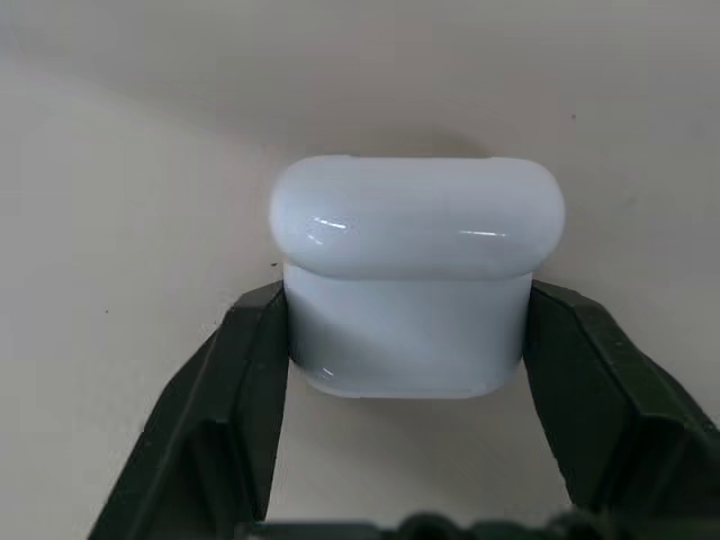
> Report the depth value at the surface at (260,127). No need to be exact.
4in
> Quick one: depth of the surface at (226,339)? No need to be exact.
3in
